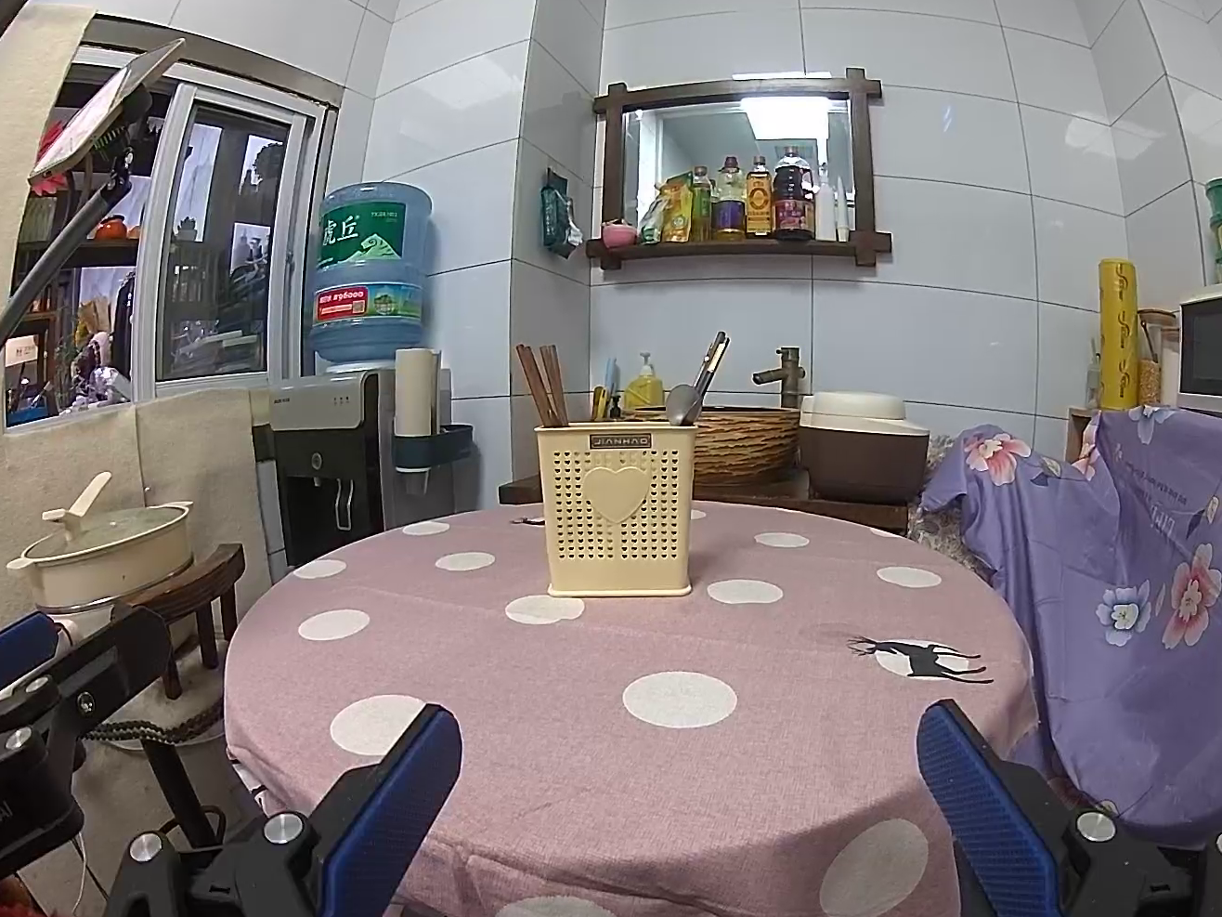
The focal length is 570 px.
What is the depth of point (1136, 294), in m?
0.90
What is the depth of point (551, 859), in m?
0.22
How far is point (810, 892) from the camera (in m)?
0.23
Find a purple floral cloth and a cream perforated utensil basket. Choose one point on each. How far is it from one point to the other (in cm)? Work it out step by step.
Purple floral cloth: pixel (1149, 617), depth ~ 72.5 cm
Cream perforated utensil basket: pixel (617, 483), depth ~ 49.8 cm
Difference in the image plane ~ 85.3 cm
Depth difference = 72.5 - 49.8 = 22.7 cm
Straight-line distance = sqrt(difference in the image plane**2 + depth difference**2) = sqrt(85.3**2 + 22.7**2) = 88.3 cm
